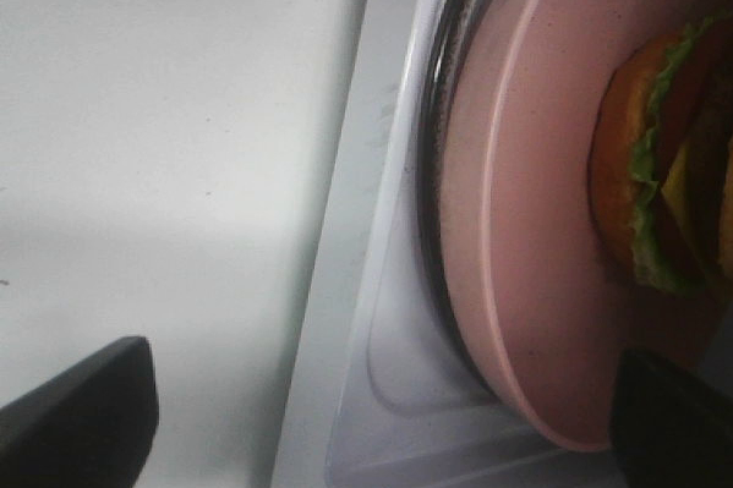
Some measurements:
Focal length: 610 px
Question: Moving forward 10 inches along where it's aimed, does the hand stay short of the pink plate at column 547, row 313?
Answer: No

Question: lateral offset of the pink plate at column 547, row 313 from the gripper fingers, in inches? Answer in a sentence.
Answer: I need to move sideways to line up with the pink plate at column 547, row 313, and the move is 2.8 inches to the right.

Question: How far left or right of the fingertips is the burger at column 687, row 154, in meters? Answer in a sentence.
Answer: I need to move sideways to line up with the burger at column 687, row 154, and the move is 0.113 meters to the right.

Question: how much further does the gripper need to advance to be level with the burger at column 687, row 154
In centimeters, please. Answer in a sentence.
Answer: For the fingertips to be even with the burger at column 687, row 154, the arm must advance 12.3 centimeters.

